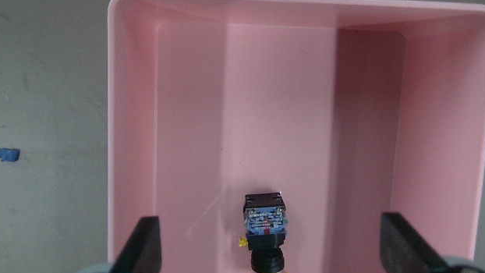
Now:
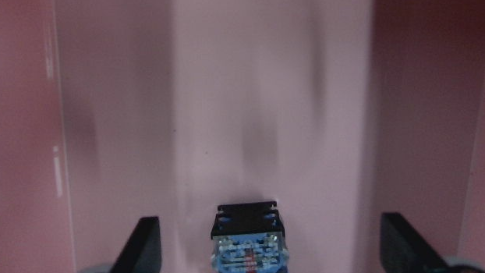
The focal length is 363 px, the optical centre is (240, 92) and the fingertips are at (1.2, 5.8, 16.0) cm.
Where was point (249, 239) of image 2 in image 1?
[266, 210]
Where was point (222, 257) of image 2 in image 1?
[250, 221]
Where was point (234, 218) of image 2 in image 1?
[256, 200]
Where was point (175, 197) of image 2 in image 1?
[220, 189]
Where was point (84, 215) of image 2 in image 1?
[164, 200]
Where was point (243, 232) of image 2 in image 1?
[263, 206]
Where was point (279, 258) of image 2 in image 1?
[282, 221]
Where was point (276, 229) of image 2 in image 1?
[281, 204]
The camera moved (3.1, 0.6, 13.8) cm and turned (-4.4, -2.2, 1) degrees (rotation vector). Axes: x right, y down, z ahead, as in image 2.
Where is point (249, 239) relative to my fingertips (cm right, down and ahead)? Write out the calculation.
Match in image 1: (266, 210)
Lens distortion: small
Corrected for the turn = (266, 210) rotated by (4.4, 2.2, -1) degrees = (281, 180)
Disparity in y = 180 - 239 = -59 px
Pixels from centre = 180 - 92 = 88 px
Depth = (focal length × move down - pixels from centre × move ahead) / disparity = (363 × 0.6 - 88 × 13.8) / (-59) = (217.8 - 1214.4) / (-59) = -996.6 / (-59) = 16.9 cm
Right of the camera = (x - centre x) × depth / focal length = (249 - 240) × 16.9 / 363 = 0.4 cm
Down from the camera = (y - centre y) × depth / focal length = (239 - 92) × 16.9 / 363 = 6.8 cm
From the fingertips = (right, down, depth) - fingertips = (0.4, 6.8, 16.9) - (1.2, 5.8, 16.0) = (-0.8, 1.0, 0.9) cm
If I closed now, would that point be between the fingertips? maybe
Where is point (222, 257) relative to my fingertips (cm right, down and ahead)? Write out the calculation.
Match in image 1: (250, 221)
Lens distortion: small
Corrected for the turn = (250, 221) rotated by (4.4, 2.2, -1) degrees = (266, 190)
Disparity in y = 190 - 257 = -67 px
Pixels from centre = 190 - 92 = 98 px
Depth = (focal length × move down - pixels from centre × move ahead) / disparity = (363 × 0.6 - 98 × 13.8) / (-67) = (217.8 - 1352.4) / (-67) = -1134.6 / (-67) = 16.9 cm
Right of the camera = (x - centre x) × depth / focal length = (222 - 240) × 16.9 / 363 = -0.8 cm
Down from the camera = (y - centre y) × depth / focal length = (257 - 92) × 16.9 / 363 = 7.7 cm
From the fingertips = (right, down, depth) - fingertips = (-0.8, 7.7, 16.9) - (1.2, 5.8, 16.0) = (-2.0, 1.9, 0.9) cm
If I closed now, would that point be between the fingertips? no
